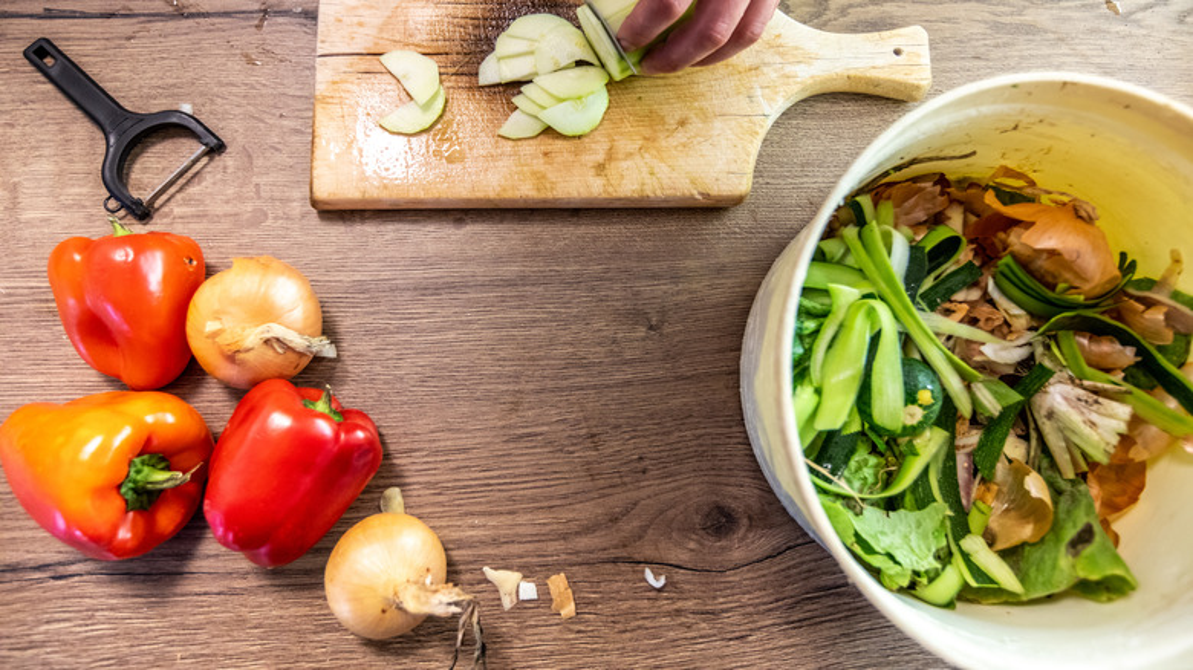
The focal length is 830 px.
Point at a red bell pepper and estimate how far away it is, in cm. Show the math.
Location: (286, 470)
Endpoints: (228, 548), (338, 401)
Size in the image = √((338 − 228)² + (548 − 401)²) = 184 px
True size ≈ 10.1 cm
Distance = focal length × true size / size in the image = 830 × 10.1 / 184 = 45.6 cm
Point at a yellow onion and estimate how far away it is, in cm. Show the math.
Location: (392, 575)
Endpoints: (337, 542), (482, 646)
Size in the image = √((482 − 337)² + (646 − 542)²) = 178 px
True size ≈ 9.8 cm
Distance = focal length × true size / size in the image = 830 × 9.8 / 178 = 45.7 cm
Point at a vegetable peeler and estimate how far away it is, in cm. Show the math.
Location: (118, 127)
Endpoints: (32, 43), (176, 181)
Size in the image = √((176 − 32)² + (181 − 43)²) = 199 px
True size ≈ 12.2 cm
Distance = focal length × true size / size in the image = 830 × 12.2 / 199 = 50.9 cm
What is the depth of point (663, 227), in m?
0.531
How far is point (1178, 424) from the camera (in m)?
0.435
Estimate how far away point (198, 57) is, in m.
0.528
